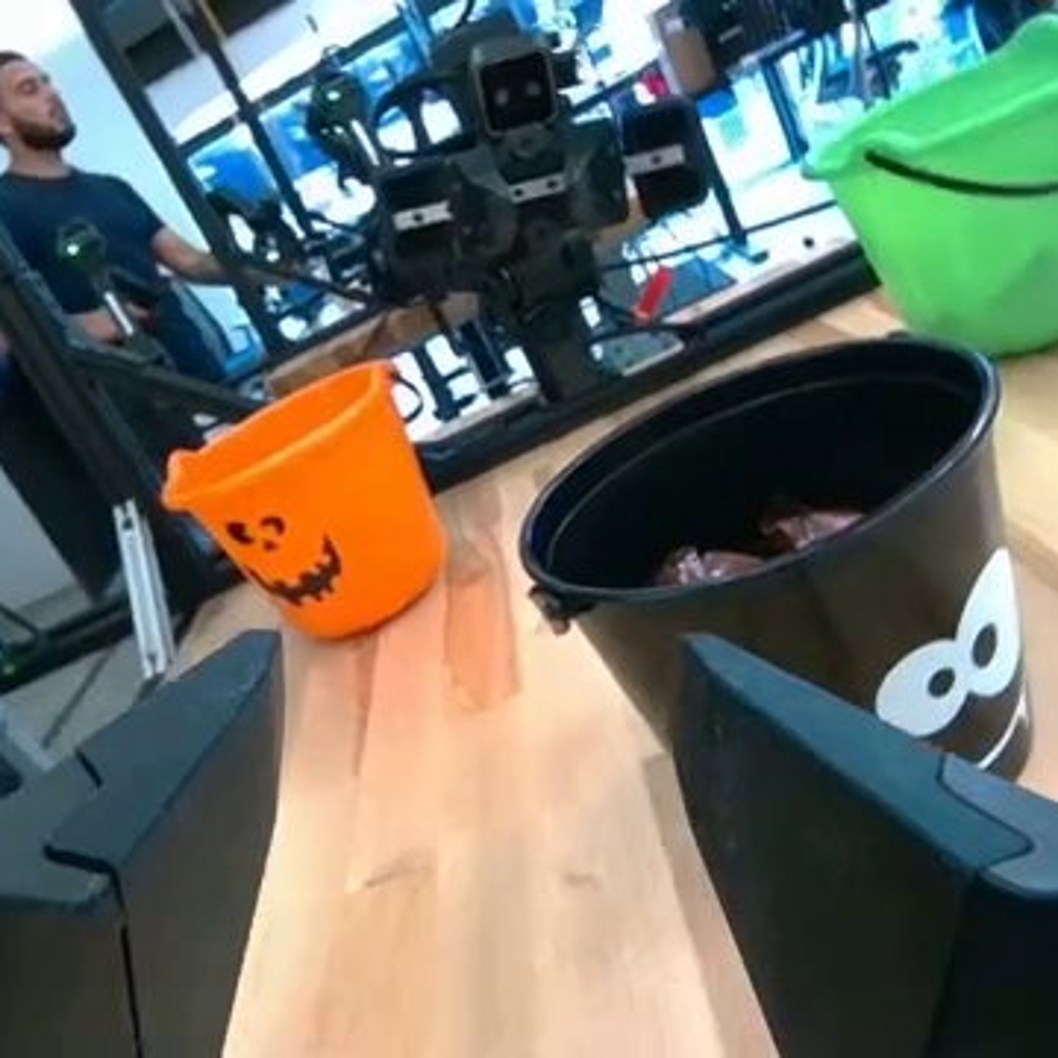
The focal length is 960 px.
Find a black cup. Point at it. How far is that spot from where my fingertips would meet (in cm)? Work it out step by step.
Where the fingertips would meet: at (503, 684), depth ≈ 10.9 cm
Black cup: at (841, 427), depth ≈ 33.4 cm
Forward = object depth − fingertip depth = 33.4 − 10.9 = 22.5 cm
Right of the fingertips ≈ 14.1 cm
Down from the fingertips ≈ -5.1 cm
Distance = √(forward² + right² + down²) = √(22.5² + 14.1² + (-5.1)²) = 27.0 cm
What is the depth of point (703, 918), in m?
0.282
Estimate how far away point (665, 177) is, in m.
0.565
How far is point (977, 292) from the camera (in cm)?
49.3
